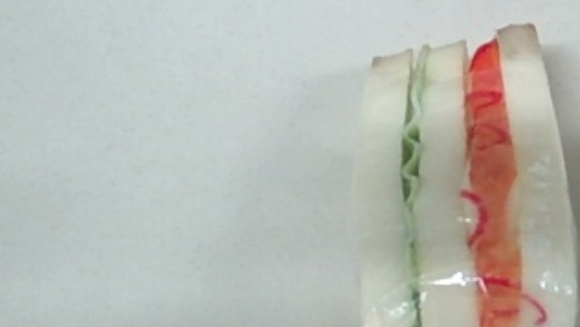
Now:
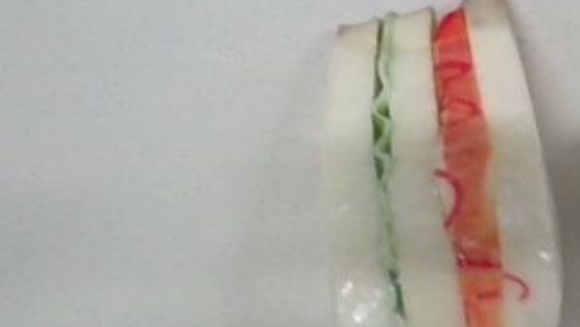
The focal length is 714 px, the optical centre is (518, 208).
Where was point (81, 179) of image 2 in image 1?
[156, 188]
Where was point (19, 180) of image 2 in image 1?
[101, 189]
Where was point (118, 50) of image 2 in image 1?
[194, 76]
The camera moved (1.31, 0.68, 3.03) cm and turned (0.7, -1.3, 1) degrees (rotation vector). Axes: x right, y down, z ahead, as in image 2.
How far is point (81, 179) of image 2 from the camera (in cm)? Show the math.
In image 1: (156, 188)
Lens distortion: small
With the camera's turn undone = (156, 188) rotated by (-0.7, 1.3, -1) degrees = (176, 203)
Disparity in x = 176 - 81 = 95 px
Pixels from centre = 176 - 518 = -342 px
Depth = (focal length * move right - pixels from centre * move ahead) / disparity = (714 * 1.31 - (-342) * 3.03) / 95 = (935.34 - (-1036.26)) / 95 = 1971.6 / 95 = 20.8 cm
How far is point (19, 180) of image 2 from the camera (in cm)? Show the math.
In image 1: (101, 189)
Lens distortion: small
With the camera's turn undone = (101, 189) rotated by (-0.7, 1.3, -1) degrees = (122, 205)
Disparity in x = 122 - 19 = 103 px
Pixels from centre = 122 - 518 = -396 px
Depth = (focal length * move right - pixels from centre * move ahead) / disparity = (714 * 1.31 - (-396) * 3.03) / 103 = (935.34 - (-1199.88)) / 103 = 2135.22 / 103 = 20.7 cm
